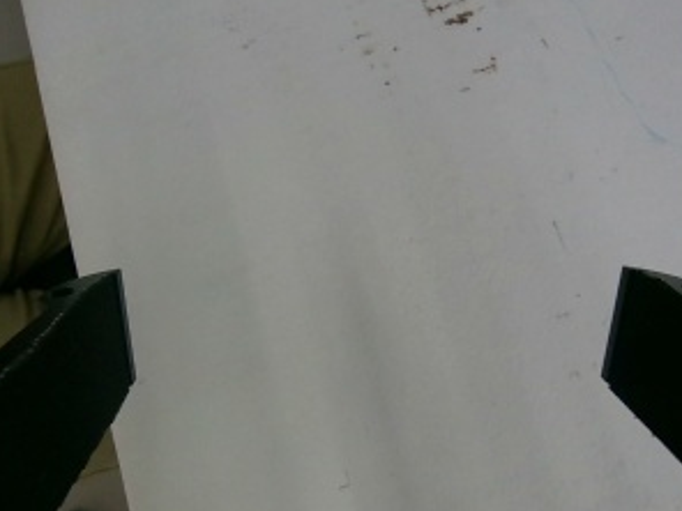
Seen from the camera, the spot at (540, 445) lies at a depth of 23.0 centimetres.
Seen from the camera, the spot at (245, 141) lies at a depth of 26.8 centimetres.
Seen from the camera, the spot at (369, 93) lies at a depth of 27.2 centimetres.
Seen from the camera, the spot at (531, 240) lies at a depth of 25.2 centimetres.
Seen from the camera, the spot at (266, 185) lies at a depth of 26.2 centimetres.
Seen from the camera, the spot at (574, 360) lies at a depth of 23.8 centimetres.
